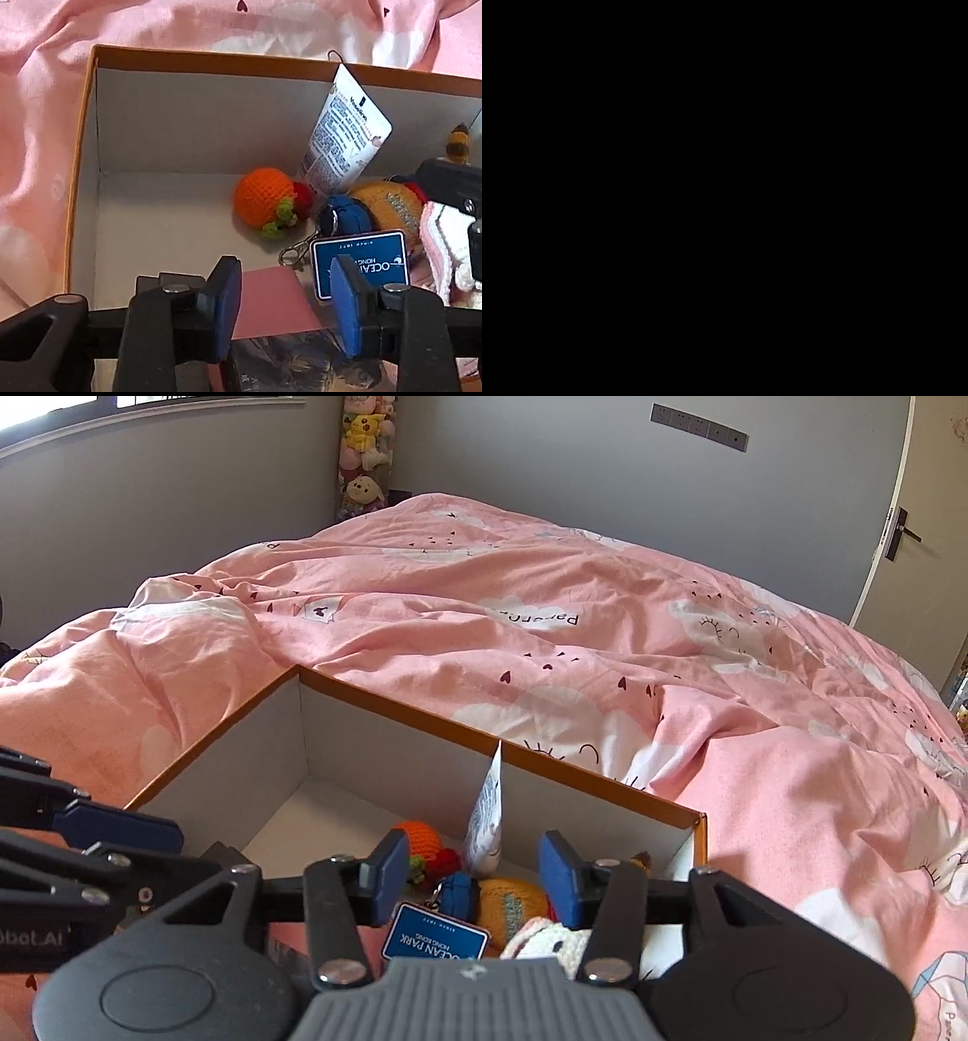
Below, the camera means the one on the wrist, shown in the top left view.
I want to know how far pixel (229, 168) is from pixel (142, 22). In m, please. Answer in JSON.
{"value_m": 0.162}
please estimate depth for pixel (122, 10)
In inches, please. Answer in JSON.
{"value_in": 17.3}
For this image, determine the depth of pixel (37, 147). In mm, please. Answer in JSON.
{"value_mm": 321}
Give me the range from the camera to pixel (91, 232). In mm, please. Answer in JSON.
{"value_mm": 290}
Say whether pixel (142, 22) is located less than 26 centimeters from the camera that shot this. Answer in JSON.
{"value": false}
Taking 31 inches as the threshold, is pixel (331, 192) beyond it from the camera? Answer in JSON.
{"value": false}
